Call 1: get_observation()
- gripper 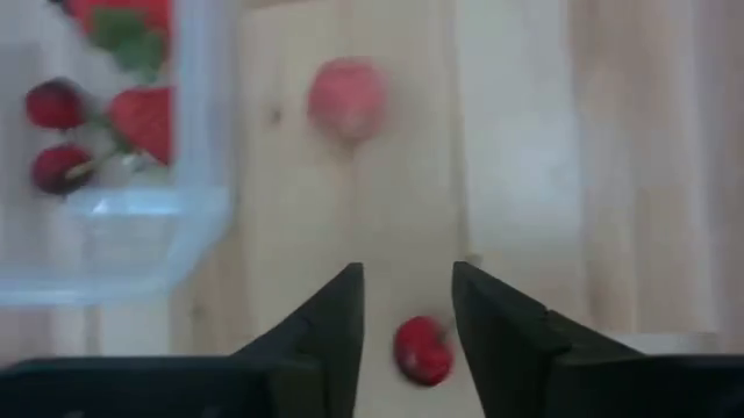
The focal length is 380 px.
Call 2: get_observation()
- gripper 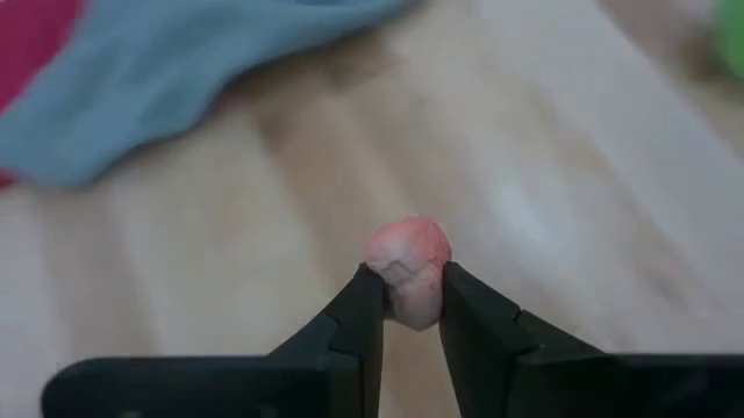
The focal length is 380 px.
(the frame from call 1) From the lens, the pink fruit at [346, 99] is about 0.137 m away.
